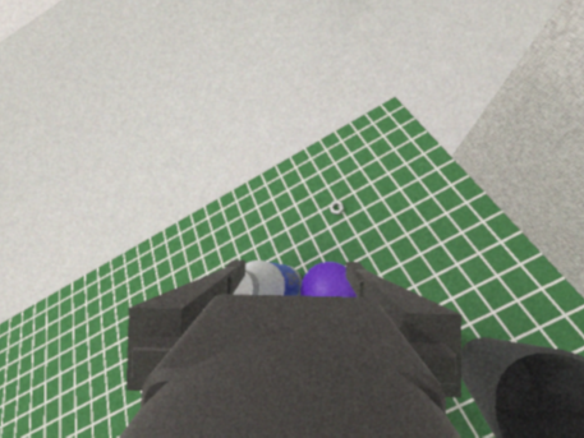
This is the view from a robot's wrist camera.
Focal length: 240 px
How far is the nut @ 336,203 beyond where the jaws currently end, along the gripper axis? 16.8 centimeters
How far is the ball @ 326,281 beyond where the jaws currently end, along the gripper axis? 8.5 centimeters
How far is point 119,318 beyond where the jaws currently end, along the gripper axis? 20.5 centimeters
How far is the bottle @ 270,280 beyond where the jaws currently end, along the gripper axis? 6.4 centimeters
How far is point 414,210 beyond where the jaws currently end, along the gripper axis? 14.6 centimeters
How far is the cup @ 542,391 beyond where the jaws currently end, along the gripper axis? 5.7 centimeters
